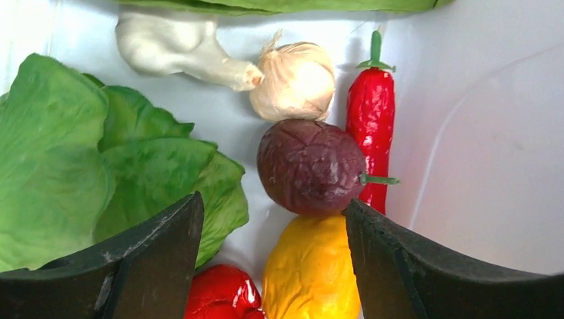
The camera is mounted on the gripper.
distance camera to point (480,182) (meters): 0.16
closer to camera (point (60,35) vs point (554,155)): point (554,155)
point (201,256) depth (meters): 0.19
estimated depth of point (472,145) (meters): 0.17
